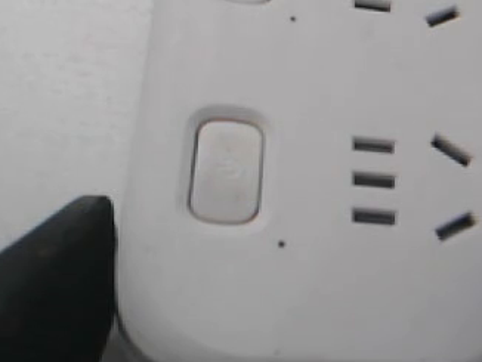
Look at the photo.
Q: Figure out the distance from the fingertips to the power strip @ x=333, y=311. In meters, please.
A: 0.011 m
